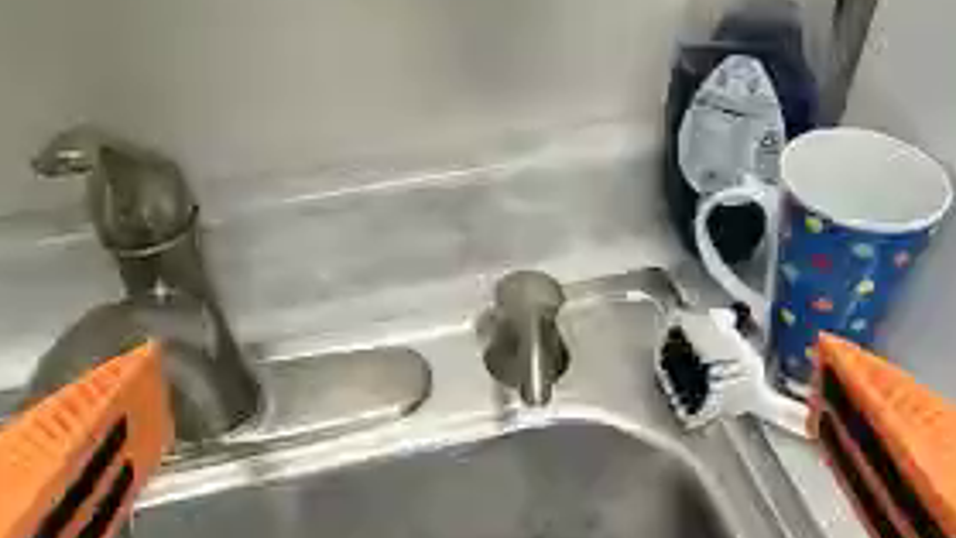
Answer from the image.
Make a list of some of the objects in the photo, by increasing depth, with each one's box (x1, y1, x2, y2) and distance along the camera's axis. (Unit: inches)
metal faucet: [31, 123, 264, 442], 15.0 in
blue patterned mug: [692, 127, 953, 394], 17.1 in
white scrub brush: [654, 308, 812, 439], 18.1 in
metal faucet: [480, 271, 569, 408], 19.8 in

